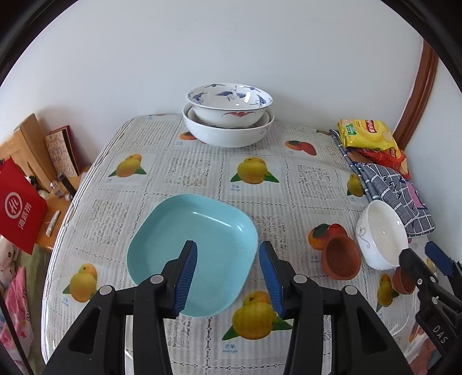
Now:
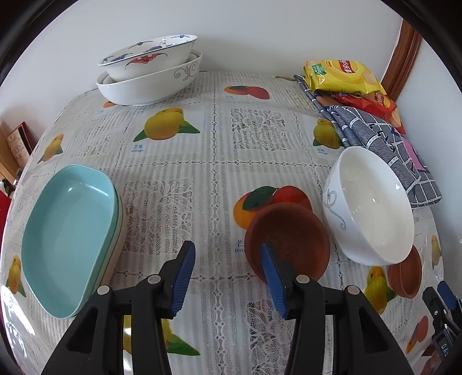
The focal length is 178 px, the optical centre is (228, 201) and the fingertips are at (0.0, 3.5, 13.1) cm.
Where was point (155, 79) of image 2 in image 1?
[246, 133]
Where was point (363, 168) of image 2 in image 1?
[379, 213]
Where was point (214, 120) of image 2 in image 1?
[287, 173]
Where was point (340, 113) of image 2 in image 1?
[364, 170]
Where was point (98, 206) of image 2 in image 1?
[223, 232]
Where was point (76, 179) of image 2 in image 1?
[191, 206]
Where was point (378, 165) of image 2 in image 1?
[388, 211]
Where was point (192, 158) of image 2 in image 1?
[279, 202]
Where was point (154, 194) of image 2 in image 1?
[259, 225]
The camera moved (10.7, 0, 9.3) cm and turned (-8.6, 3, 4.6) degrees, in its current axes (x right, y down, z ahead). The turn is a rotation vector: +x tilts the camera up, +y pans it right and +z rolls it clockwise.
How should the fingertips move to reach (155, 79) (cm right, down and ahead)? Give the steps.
Same point in image 1: (246, 133)
Lens distortion: too large to triangulate
Estimated depth: about 18.5 cm
Right of the camera: about -9.9 cm
Down from the camera: about -16.5 cm
From the fingertips = (right, down, depth) - fingertips = (-9.9, -16.5, 18.5) - (0.0, 3.5, 13.1) = (-9.9, -20.0, 5.4) cm
Between the fingers? no
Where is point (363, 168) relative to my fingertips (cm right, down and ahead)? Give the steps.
Same point in image 1: (379, 213)
Lens distortion: too large to triangulate
Estimated depth: about 15.2 cm
Right of the camera: about 15.0 cm
Down from the camera: about -3.6 cm
From the fingertips = (right, down, depth) - fingertips = (15.0, -3.6, 15.2) - (0.0, 3.5, 13.1) = (15.0, -7.1, 2.1) cm
Between the fingers? no
